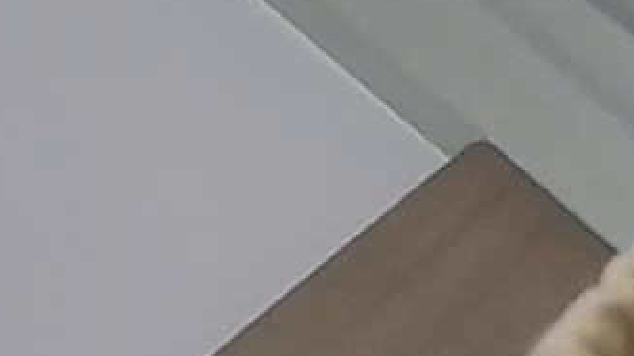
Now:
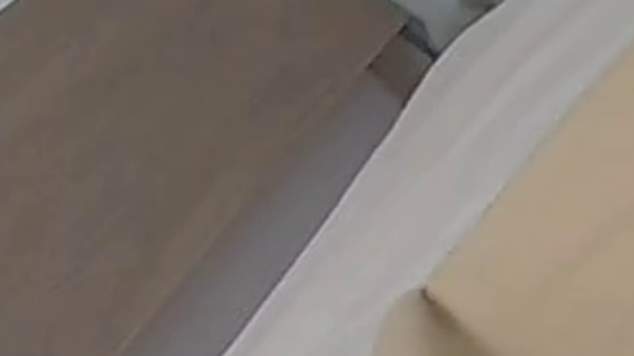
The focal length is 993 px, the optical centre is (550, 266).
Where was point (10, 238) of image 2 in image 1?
out of view
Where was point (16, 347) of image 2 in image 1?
out of view
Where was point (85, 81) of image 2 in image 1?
out of view
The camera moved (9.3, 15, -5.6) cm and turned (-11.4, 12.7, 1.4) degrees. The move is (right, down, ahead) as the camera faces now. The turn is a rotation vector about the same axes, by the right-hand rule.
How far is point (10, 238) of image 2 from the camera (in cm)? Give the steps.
Match in image 1: out of view, so can't triangulate
Estimated depth ~ 101.3 cm
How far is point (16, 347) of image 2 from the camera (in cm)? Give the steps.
Match in image 1: out of view, so can't triangulate
Estimated depth ~ 97.4 cm
